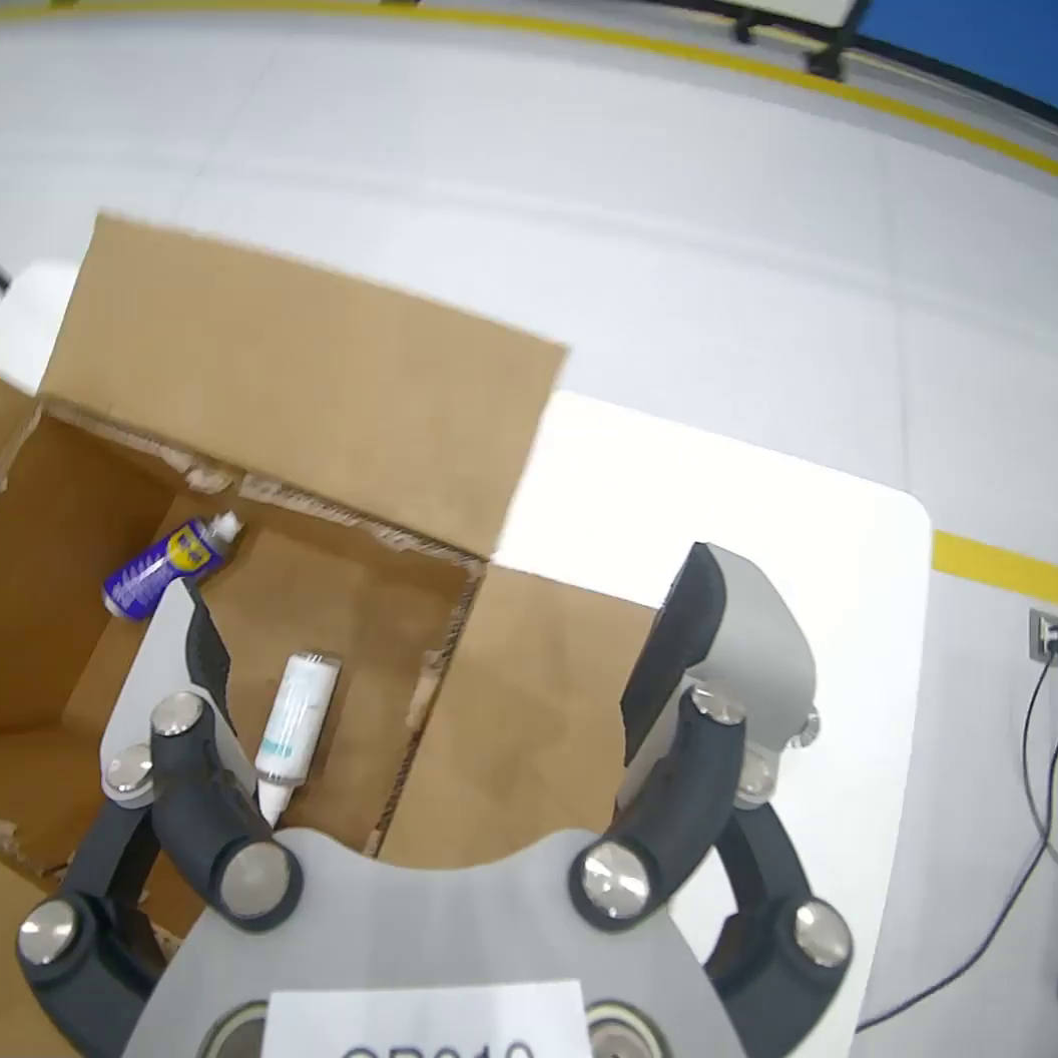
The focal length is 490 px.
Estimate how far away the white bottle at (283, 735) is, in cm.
34.5
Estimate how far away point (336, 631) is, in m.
0.396
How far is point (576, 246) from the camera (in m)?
1.303
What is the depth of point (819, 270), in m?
1.289
